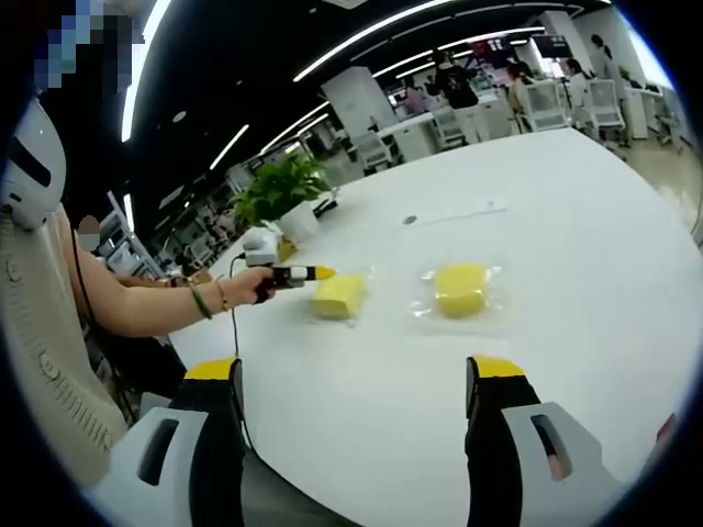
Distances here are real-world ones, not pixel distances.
Going straight from the spot at pixel (265, 221) to the spot at pixel (316, 269) covers 45 cm.
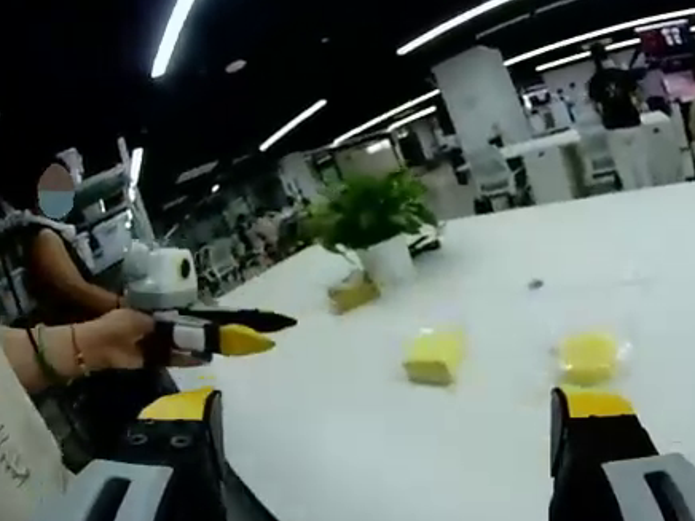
Going straight from the spot at pixel (209, 64) to the spot at pixel (367, 134) covers 317 cm.
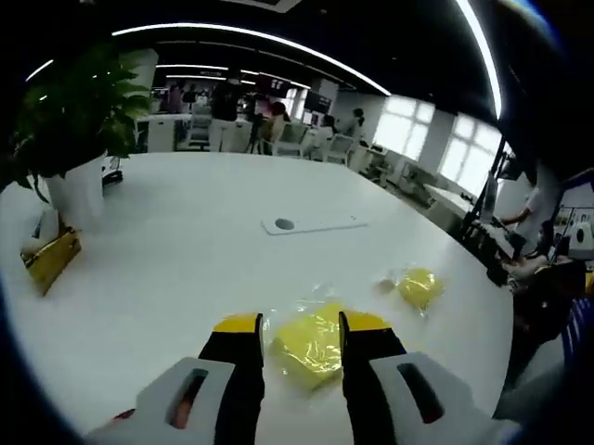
Going straight from the spot at pixel (436, 192) to the spot at pixel (360, 211) covers 178 cm.
